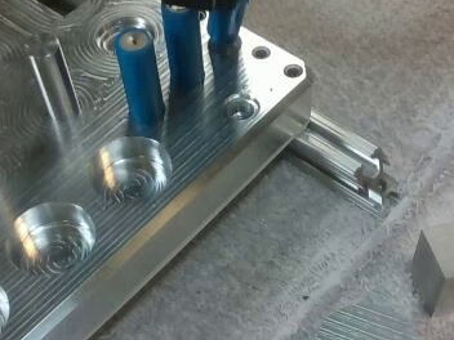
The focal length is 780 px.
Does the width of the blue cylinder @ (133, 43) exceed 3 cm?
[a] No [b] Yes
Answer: [a]
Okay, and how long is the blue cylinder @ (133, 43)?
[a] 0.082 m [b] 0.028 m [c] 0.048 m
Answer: [c]
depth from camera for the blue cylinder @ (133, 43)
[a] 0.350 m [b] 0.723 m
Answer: [a]
